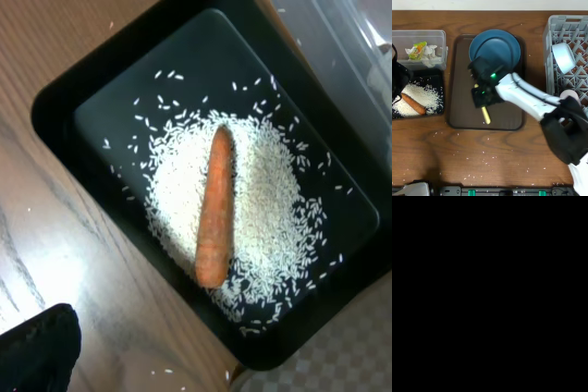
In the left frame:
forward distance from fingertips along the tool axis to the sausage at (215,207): 18 cm
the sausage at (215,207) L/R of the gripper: left
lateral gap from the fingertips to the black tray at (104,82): left by 11 cm
